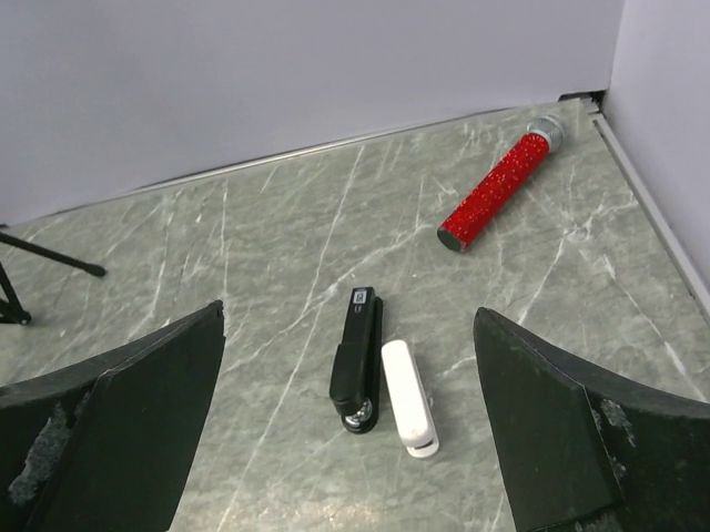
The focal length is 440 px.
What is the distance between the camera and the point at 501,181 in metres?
0.523

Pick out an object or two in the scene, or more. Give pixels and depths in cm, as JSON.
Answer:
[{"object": "white bar", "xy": [409, 397], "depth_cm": 38.4}, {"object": "cylinder", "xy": [496, 192], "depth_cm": 51.8}, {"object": "stapler", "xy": [357, 361], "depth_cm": 41.1}]

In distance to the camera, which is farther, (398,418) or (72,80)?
(72,80)

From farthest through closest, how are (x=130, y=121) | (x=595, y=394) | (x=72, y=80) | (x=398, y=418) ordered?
(x=130, y=121) > (x=72, y=80) > (x=398, y=418) > (x=595, y=394)

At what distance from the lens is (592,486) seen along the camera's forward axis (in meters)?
0.072

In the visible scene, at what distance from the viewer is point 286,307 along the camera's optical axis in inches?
21.29

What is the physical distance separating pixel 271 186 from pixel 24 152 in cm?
45.6

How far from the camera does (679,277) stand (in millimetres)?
432

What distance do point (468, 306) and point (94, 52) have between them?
0.631 meters

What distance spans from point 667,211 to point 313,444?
488mm

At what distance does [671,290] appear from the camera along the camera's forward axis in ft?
1.396

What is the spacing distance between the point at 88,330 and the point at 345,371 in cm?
42.7

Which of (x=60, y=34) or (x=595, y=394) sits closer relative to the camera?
(x=595, y=394)

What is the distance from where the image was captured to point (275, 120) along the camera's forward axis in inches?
27.99

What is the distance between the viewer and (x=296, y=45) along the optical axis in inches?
24.14

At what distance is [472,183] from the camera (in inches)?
23.03

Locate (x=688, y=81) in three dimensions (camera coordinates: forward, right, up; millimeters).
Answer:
(442, 333, 187)

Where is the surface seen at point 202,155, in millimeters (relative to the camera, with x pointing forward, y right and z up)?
(769, -284, 191)
